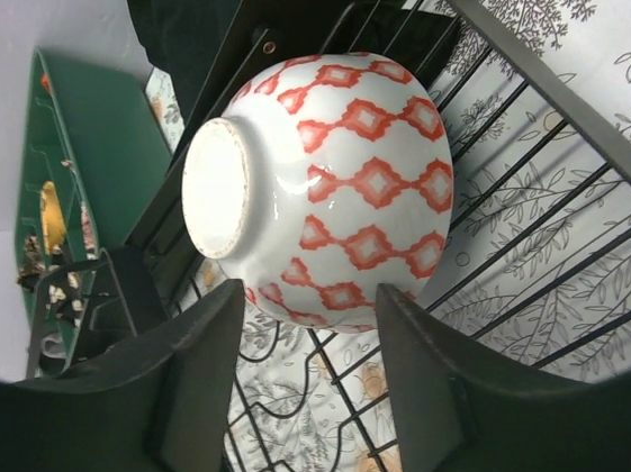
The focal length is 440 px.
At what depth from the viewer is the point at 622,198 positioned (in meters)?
0.139

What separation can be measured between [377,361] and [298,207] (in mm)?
55

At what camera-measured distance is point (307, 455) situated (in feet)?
0.882

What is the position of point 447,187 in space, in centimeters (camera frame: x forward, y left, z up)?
(14.2, -4.2, 1.6)

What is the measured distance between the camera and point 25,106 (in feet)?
1.385

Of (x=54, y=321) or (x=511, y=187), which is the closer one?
(x=511, y=187)

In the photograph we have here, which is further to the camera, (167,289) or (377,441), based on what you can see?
(167,289)

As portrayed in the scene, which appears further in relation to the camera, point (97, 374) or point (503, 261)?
point (503, 261)

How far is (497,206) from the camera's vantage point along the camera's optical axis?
0.555 feet

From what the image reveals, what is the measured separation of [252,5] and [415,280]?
0.117m

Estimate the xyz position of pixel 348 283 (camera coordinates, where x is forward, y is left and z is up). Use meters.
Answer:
(0.138, -0.010, -0.015)

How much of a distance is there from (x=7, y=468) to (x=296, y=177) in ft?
0.352

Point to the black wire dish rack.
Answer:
[548,99]

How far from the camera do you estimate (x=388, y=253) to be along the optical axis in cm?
13.5

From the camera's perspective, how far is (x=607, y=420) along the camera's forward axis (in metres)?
0.031

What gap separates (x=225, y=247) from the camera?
14.1 cm

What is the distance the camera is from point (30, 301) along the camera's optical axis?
1.731ft

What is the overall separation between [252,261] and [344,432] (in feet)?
0.479
